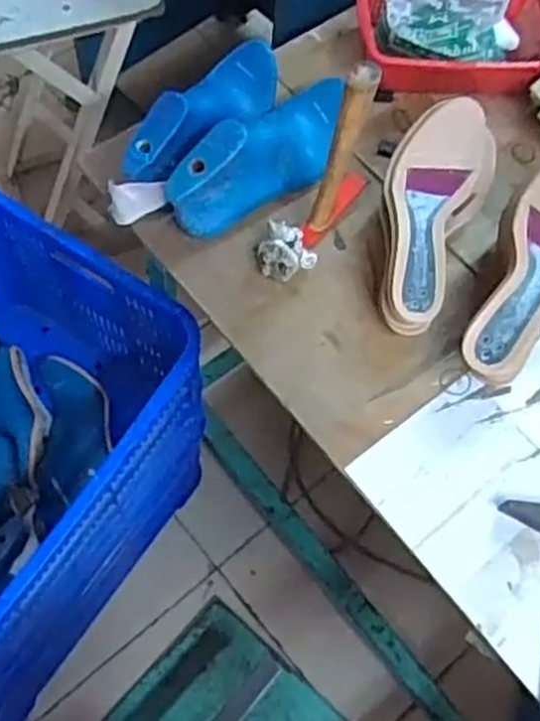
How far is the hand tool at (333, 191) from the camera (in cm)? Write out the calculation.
Opposite edges: (379, 67), (264, 276)
Physical size across the line of sight ≈ 22.3 cm
Apparent size = √((379 - 264)² + (276 - 67)²) = 239 px
Focal length ≈ 770 px
Depth = focal length · physical size / apparent size = 770 · 22.3 / 239 = 71.8 cm
